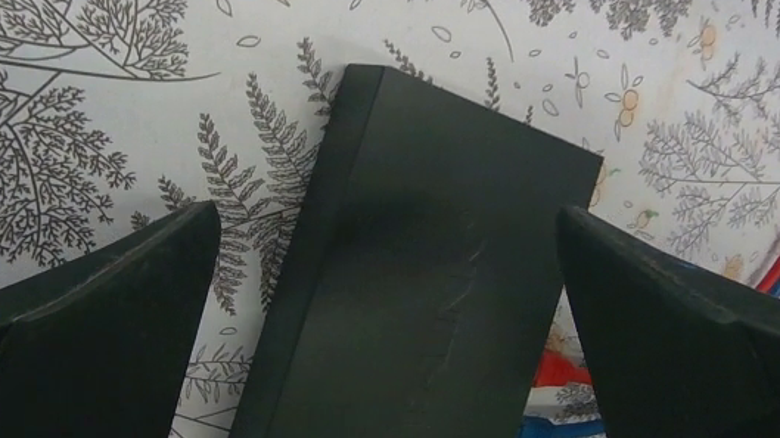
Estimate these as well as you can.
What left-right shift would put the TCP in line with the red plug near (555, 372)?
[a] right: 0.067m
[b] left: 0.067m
[a] right: 0.067m
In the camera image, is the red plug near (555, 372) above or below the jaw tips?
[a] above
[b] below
[b] below
